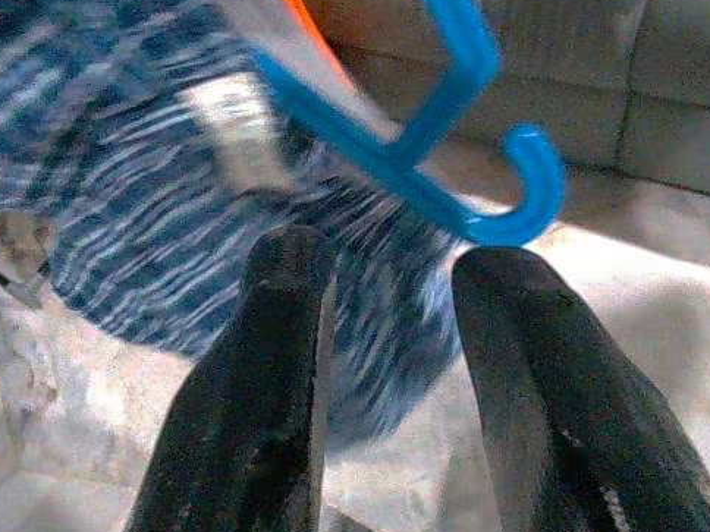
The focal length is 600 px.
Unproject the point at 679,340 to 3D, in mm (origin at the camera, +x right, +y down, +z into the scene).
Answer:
(450, 103, 827)

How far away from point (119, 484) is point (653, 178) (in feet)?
3.074

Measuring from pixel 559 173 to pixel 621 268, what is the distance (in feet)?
2.752

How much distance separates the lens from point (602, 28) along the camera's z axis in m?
0.732

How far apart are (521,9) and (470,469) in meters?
0.605

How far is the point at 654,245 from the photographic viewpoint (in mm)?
924

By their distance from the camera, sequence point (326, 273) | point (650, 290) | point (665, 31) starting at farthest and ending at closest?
point (650, 290)
point (665, 31)
point (326, 273)

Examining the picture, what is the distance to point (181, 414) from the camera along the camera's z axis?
6.4 cm

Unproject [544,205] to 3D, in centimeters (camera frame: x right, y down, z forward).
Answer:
(4.9, -1.6, 15.3)

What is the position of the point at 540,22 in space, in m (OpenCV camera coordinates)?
(0.243, -0.320, 0.763)

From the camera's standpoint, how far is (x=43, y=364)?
101.2 centimetres

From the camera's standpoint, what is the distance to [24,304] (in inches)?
43.62

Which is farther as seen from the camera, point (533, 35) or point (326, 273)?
point (533, 35)

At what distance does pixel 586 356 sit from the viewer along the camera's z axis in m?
0.067

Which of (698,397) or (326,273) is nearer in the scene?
(326,273)

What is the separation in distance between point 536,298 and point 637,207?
1.002 meters

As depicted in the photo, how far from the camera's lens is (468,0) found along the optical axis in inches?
5.25

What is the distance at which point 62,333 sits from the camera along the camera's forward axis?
1.043 metres

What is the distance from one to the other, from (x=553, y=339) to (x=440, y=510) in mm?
762

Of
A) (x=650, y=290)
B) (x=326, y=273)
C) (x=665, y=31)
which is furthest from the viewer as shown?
(x=650, y=290)

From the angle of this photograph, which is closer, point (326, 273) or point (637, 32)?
point (326, 273)

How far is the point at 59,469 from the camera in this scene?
0.895 meters

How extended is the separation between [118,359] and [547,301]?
1.010m
